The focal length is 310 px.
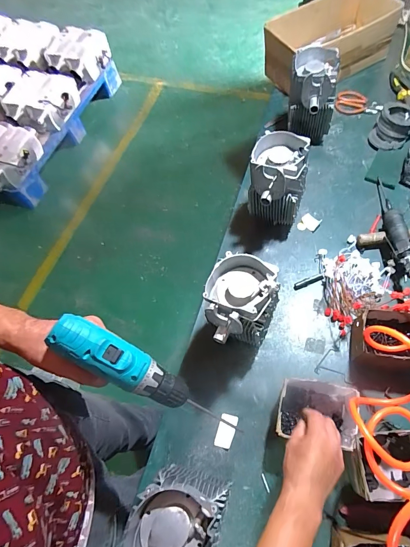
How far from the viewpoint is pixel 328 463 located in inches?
15.13

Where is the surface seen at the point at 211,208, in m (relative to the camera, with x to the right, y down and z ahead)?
(0.064, -0.351, 1.869)

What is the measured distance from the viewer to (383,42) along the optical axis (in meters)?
1.092

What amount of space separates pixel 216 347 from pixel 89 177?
5.656 ft

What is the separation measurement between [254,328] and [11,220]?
1910 mm

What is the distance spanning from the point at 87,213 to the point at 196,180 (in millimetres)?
660

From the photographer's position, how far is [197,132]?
2.170 m

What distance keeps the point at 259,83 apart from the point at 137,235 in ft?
4.668

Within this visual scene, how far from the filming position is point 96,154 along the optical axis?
2233 millimetres

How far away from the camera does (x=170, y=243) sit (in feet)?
5.866

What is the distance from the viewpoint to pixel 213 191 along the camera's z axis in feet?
6.316

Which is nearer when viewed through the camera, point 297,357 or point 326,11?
point 297,357

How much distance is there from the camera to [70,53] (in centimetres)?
217.2

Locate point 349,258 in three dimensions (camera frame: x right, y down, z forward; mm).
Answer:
(366, -31, 731)

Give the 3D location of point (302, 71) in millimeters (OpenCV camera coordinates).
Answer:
(273, -526, 868)

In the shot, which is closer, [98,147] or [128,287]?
[128,287]

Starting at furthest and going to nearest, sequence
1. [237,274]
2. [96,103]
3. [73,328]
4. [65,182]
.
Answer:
[96,103] > [65,182] > [237,274] > [73,328]

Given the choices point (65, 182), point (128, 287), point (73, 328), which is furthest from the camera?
point (65, 182)

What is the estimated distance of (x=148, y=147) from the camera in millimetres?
2136

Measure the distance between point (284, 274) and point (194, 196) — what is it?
128.4cm

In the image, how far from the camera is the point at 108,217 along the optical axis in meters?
1.888

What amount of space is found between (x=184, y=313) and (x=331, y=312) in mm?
958
